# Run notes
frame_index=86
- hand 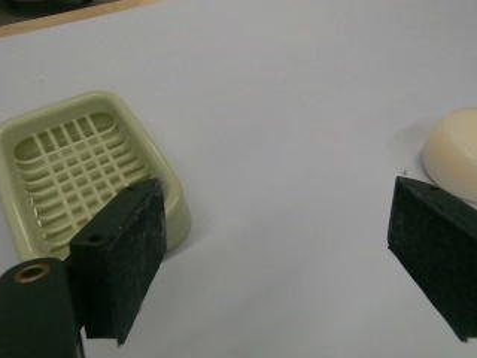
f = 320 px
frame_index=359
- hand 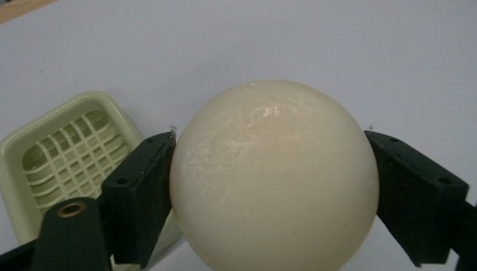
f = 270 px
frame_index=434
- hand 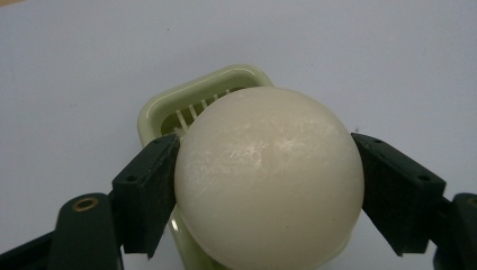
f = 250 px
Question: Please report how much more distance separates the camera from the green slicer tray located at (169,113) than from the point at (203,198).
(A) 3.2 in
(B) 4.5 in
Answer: (A) 3.2 in

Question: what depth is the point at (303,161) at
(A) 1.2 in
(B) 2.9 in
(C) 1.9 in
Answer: (B) 2.9 in

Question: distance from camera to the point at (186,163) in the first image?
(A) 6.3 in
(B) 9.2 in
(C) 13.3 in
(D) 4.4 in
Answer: (B) 9.2 in

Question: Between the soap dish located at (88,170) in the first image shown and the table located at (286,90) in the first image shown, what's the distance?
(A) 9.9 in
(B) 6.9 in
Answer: (B) 6.9 in

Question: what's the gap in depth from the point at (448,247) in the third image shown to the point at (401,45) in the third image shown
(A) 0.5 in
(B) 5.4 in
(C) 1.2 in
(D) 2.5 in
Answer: (B) 5.4 in

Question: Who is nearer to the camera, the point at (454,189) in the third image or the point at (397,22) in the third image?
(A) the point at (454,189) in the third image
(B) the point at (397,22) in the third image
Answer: (A) the point at (454,189) in the third image

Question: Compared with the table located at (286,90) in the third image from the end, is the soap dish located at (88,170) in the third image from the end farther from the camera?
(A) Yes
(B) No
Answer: (B) No

